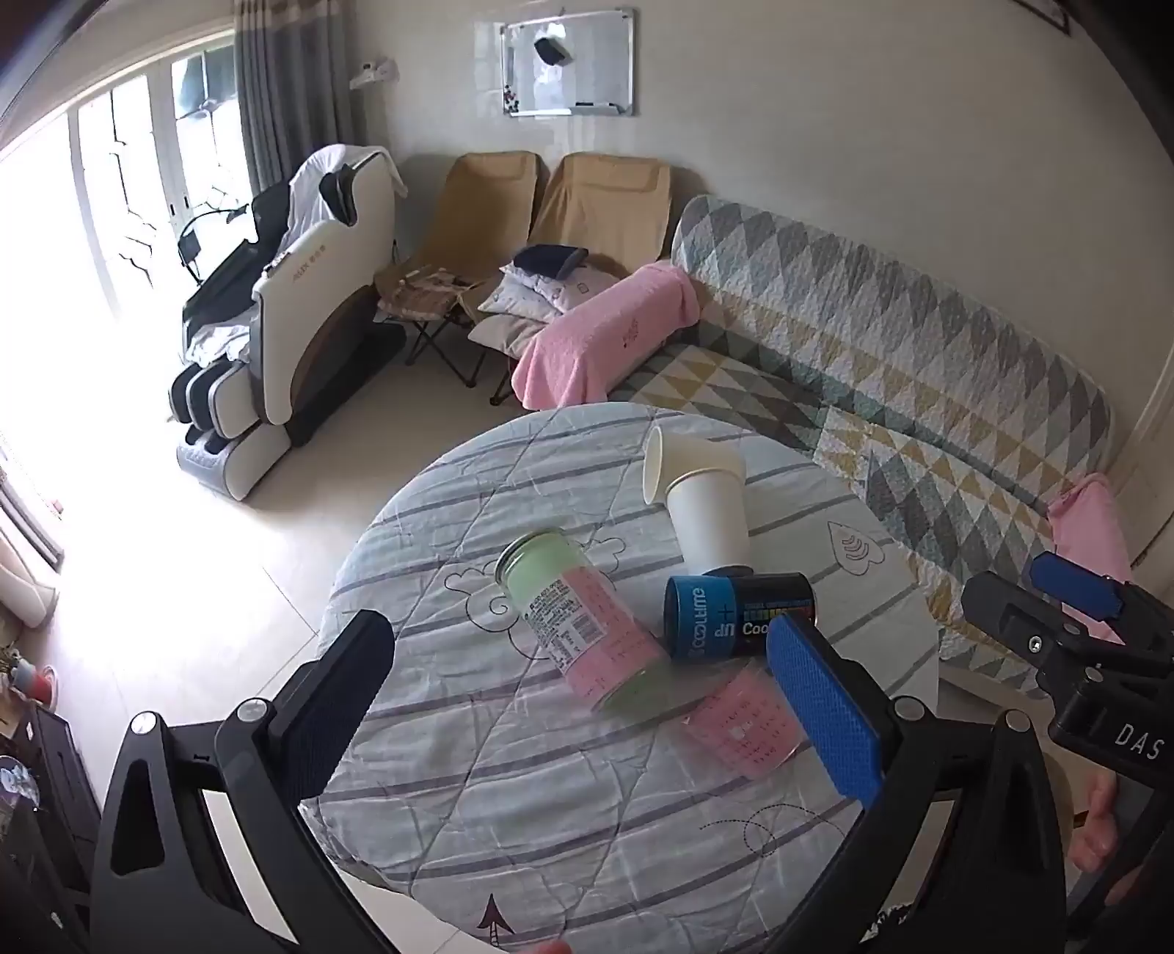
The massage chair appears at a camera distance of 133 centimetres.
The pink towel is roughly 21 centimetres across.
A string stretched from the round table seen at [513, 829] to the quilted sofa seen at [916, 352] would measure 134 centimetres.
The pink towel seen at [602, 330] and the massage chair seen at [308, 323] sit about 109 centimetres from each other.
